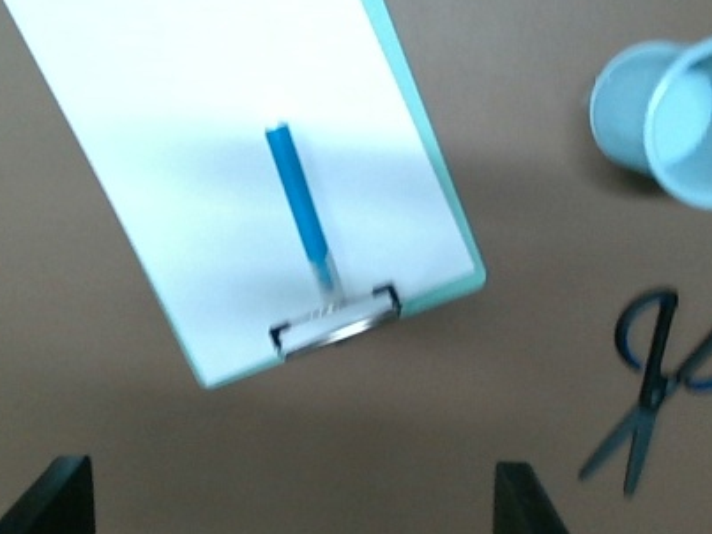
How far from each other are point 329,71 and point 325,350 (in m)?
0.20

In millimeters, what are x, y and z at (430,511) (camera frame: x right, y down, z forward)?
(57, 188, 539)

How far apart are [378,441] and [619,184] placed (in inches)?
9.98

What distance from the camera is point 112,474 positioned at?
0.53 m

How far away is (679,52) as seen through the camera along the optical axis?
1.256 ft

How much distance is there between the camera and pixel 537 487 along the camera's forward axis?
13.5cm

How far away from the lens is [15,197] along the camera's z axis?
0.47 metres

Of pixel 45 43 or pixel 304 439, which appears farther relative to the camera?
pixel 304 439

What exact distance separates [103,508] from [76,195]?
0.816 ft

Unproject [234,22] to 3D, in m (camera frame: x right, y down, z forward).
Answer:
(-0.079, -0.159, 0.434)

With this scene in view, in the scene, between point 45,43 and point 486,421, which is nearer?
point 45,43

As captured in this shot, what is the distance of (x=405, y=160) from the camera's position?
1.505 feet

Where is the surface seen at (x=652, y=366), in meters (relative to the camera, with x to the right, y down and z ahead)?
(0.214, 0.072, 0.500)

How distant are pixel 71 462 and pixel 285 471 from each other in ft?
1.32

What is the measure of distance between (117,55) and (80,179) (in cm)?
8.9

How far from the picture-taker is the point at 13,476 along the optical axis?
53.3 cm

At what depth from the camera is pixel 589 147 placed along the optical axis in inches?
18.02

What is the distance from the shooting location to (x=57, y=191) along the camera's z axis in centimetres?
46.8

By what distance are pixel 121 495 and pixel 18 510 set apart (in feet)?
1.47

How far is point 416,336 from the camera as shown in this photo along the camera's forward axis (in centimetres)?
49.7
